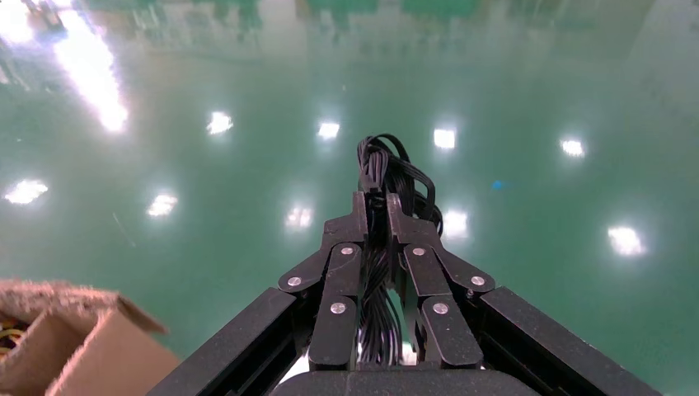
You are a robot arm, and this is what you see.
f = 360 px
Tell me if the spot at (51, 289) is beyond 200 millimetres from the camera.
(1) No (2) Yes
(2) Yes

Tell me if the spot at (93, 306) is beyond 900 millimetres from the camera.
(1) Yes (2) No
(2) No

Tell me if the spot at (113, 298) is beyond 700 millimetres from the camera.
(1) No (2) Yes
(1) No

